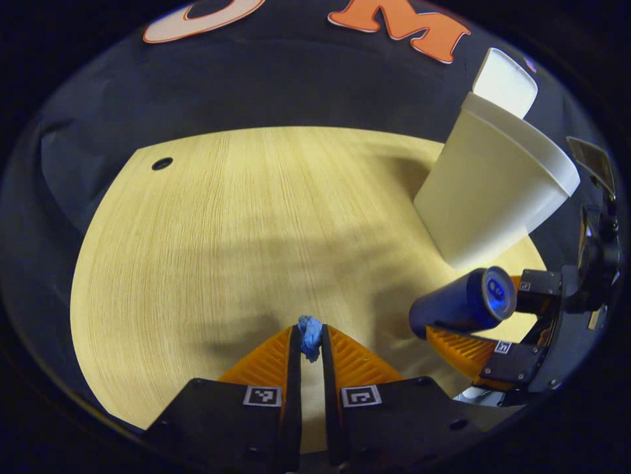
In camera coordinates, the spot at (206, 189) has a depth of 28 cm.
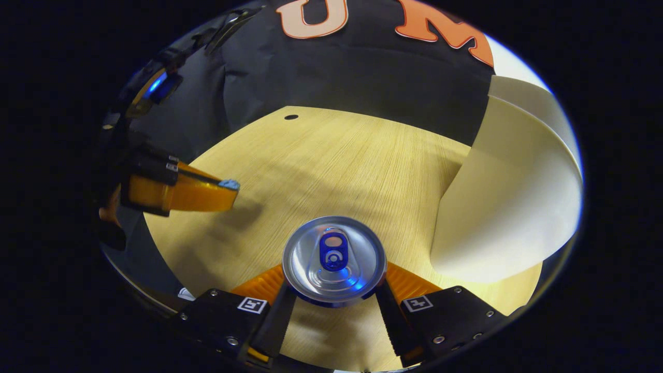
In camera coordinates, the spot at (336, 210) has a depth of 26 cm.
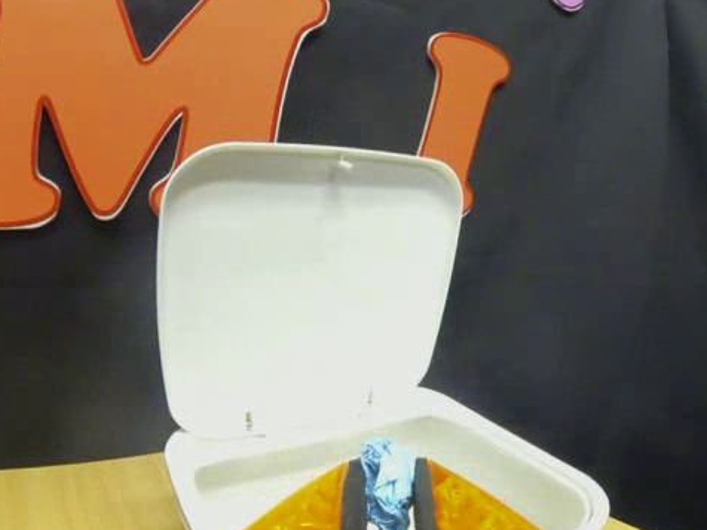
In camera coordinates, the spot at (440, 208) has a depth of 30 cm.
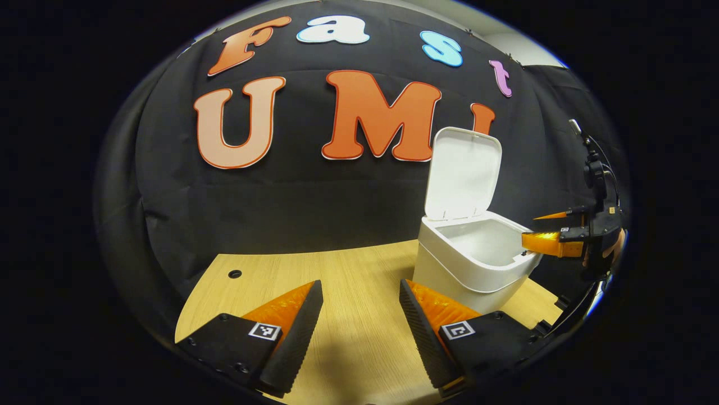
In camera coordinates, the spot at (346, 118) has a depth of 43 cm.
